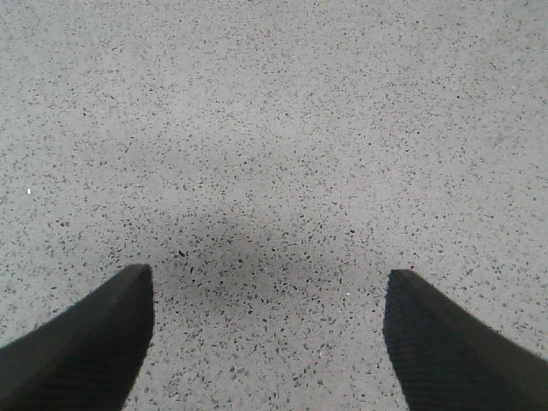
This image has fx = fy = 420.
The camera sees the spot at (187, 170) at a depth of 31.4 cm.
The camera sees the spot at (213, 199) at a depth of 30.4 cm.
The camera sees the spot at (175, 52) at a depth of 36.4 cm.
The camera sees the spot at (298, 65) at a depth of 36.1 cm.
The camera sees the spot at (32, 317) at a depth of 26.6 cm.
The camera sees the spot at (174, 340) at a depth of 26.2 cm.
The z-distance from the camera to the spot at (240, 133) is 33.0 cm.
